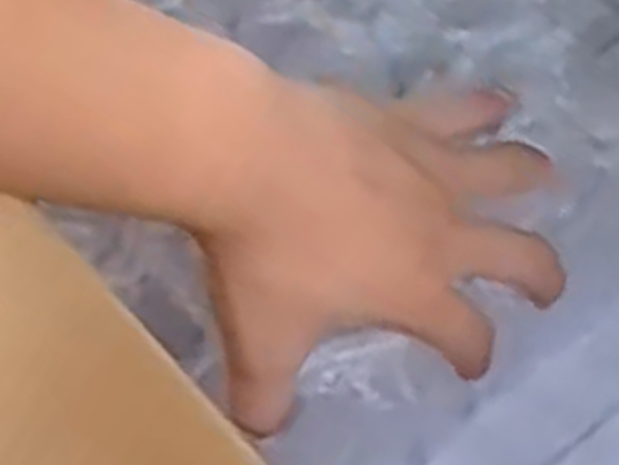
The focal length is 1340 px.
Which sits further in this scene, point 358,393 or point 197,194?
point 358,393

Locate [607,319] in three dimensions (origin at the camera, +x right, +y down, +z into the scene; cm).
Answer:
(12.9, 3.7, 57.2)

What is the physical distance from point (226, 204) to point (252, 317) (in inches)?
1.81

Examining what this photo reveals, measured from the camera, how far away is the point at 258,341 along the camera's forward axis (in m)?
0.434

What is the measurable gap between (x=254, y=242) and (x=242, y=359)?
44 mm

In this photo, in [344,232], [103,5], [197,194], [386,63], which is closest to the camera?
[103,5]

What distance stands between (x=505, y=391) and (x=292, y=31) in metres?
0.176

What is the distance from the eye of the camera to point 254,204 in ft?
1.335

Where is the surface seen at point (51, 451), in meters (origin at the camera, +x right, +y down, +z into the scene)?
(-0.065, 0.055, 0.343)

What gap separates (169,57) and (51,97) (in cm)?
3.8

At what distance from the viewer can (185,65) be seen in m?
0.372

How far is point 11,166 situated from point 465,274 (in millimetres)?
185

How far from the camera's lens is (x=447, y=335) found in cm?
47.6

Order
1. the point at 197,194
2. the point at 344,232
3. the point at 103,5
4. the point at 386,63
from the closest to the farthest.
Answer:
the point at 103,5, the point at 197,194, the point at 344,232, the point at 386,63

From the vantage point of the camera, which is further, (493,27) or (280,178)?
(493,27)

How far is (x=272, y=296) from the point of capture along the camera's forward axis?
42.8cm

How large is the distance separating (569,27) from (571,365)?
0.141 m

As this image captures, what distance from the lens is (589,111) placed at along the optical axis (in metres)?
0.522

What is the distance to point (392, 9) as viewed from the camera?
1.848 ft

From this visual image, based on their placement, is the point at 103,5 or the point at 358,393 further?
the point at 358,393

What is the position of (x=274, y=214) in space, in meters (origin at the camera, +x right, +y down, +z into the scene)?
(-0.011, -0.006, 0.413)

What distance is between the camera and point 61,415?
34.2 centimetres

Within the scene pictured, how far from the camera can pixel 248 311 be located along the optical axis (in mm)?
427
